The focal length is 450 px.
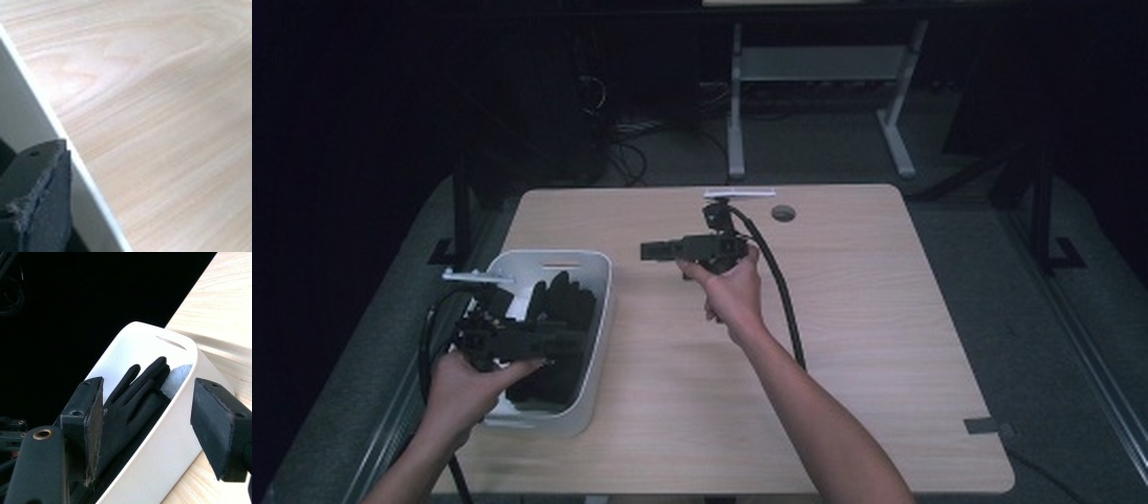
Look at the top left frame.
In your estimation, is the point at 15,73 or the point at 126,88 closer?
the point at 15,73

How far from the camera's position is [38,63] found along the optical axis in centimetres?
29.1

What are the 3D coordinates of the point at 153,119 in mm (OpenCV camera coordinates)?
(19, -4, 313)

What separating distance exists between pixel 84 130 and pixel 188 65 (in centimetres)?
11.3

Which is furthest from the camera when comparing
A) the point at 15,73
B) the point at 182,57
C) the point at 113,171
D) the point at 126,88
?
the point at 182,57

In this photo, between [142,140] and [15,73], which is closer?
[15,73]

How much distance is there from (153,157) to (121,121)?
0.031 m

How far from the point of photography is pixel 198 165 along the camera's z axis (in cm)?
31.3

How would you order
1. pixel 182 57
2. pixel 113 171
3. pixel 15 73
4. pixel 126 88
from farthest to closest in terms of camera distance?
pixel 182 57, pixel 126 88, pixel 113 171, pixel 15 73

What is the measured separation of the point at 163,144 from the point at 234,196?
0.207 ft

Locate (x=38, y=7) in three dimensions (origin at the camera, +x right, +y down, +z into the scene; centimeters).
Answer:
(-5.9, -8.0, 31.3)

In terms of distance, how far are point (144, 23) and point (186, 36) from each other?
0.126 feet

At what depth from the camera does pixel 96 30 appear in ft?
1.074

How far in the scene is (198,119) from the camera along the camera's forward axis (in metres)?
0.332

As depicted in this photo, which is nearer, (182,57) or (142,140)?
(142,140)

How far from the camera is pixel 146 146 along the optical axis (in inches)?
11.81

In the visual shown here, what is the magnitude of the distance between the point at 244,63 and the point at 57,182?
1.056 ft

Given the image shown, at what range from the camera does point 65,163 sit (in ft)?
0.327

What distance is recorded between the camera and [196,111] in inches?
13.20

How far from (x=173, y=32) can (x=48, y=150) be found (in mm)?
283

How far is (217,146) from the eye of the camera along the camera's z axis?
12.94 inches

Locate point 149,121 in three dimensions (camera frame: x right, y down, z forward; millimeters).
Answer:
(16, -3, 310)

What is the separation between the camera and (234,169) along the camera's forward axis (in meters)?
0.325
